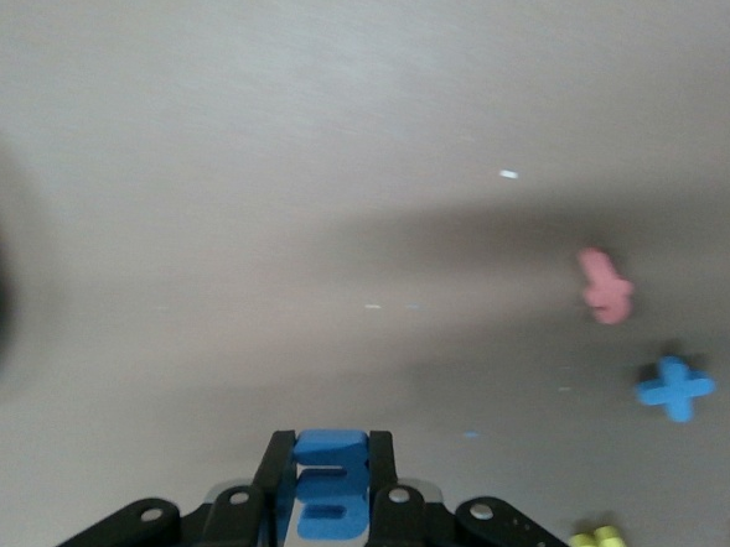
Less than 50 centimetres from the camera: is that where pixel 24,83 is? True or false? True
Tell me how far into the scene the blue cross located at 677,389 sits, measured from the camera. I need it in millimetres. 211 millimetres, roughly.
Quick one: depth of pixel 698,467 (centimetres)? Roughly 22.7 centimetres.
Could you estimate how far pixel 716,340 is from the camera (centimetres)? Its depth is about 21.0 centimetres.
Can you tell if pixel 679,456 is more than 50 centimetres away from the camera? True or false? False
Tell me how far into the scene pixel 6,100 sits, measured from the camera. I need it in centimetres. Depth: 22.4 centimetres.
